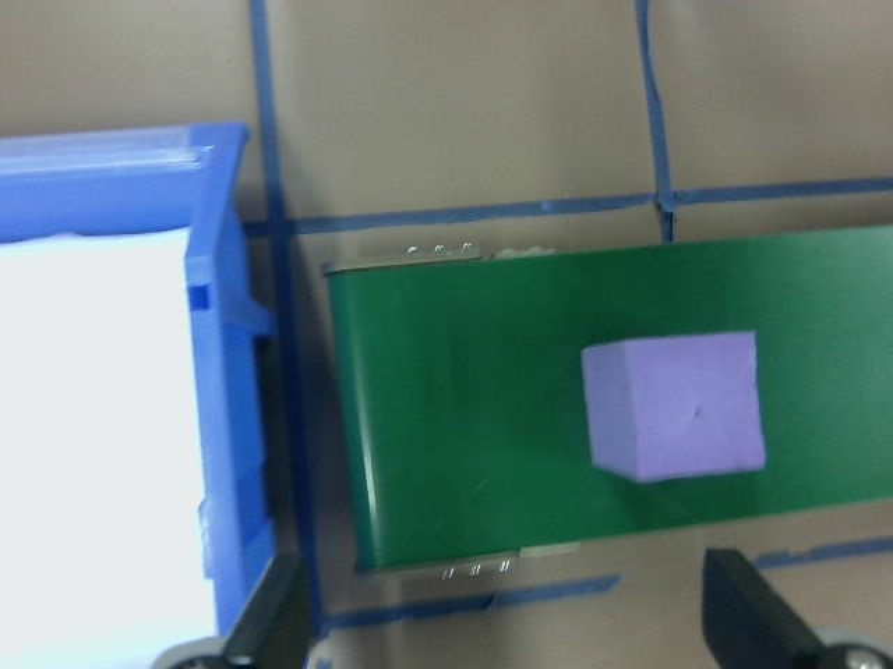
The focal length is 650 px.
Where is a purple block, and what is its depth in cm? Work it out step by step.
Pixel: (671, 400)
Endpoints: (588, 415), (757, 400)
Span in the image = √((757 - 588)² + (415 - 400)²) = 170 px
True span ≈ 7.7 cm
Distance = focal length × true span / span in the image = 650 × 7.7 / 170 = 29.4 cm
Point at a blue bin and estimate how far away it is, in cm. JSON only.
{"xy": [156, 180], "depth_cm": 32.7}
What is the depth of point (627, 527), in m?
0.33
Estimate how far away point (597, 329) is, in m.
0.33
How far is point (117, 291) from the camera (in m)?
0.35
